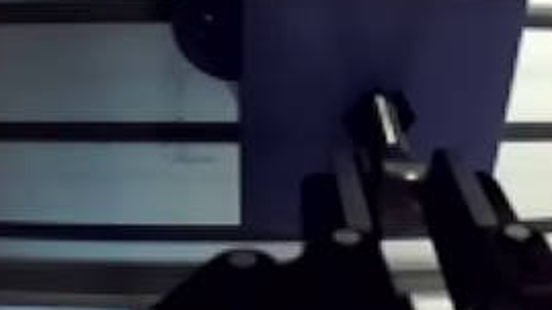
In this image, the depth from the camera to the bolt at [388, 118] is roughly twenty centimetres.
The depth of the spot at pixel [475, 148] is twenty-two centimetres.
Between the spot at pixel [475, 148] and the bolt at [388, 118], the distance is four centimetres.
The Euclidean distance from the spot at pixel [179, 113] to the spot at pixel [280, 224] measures eight centimetres.
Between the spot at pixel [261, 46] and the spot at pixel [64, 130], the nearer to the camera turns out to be the spot at pixel [261, 46].
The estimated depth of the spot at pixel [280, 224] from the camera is twenty-three centimetres.
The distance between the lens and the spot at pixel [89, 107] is twenty-nine centimetres.
